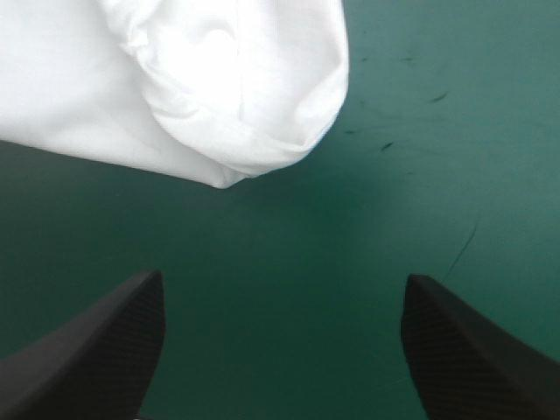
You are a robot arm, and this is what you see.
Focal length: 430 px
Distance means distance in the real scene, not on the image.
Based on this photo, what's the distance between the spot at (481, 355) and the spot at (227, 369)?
about 0.187 meters
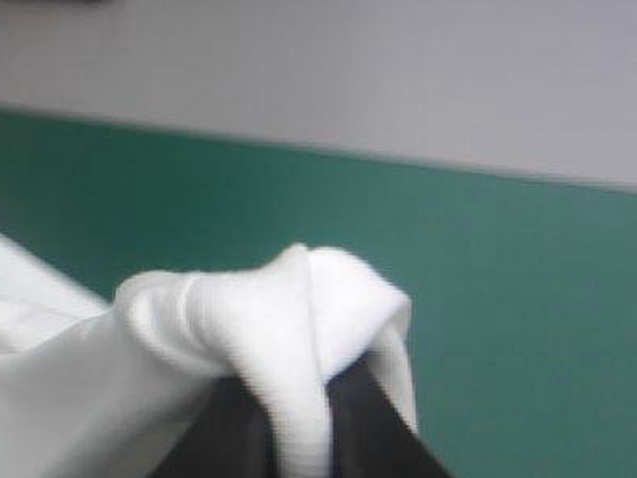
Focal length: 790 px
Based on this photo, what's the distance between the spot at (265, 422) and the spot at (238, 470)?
about 0.012 meters
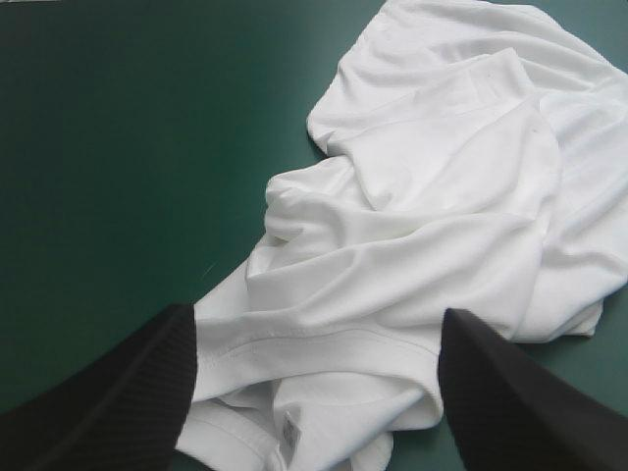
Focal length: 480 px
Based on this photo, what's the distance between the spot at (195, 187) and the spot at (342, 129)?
about 0.131 meters
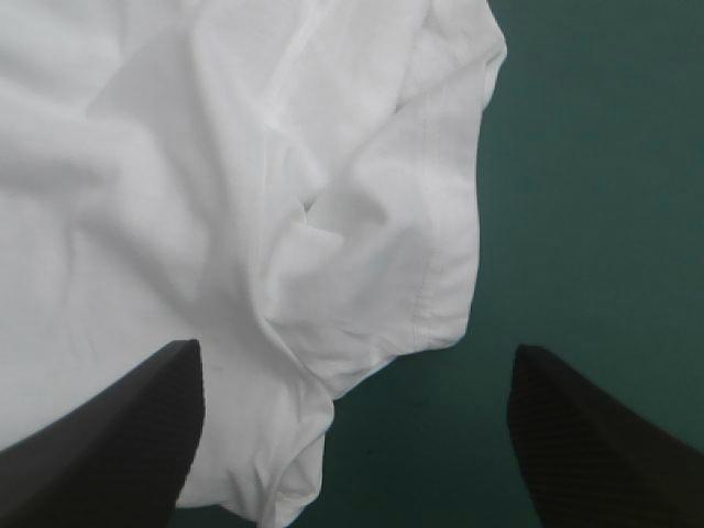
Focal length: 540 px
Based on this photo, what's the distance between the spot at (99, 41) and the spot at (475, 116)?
about 0.166 meters
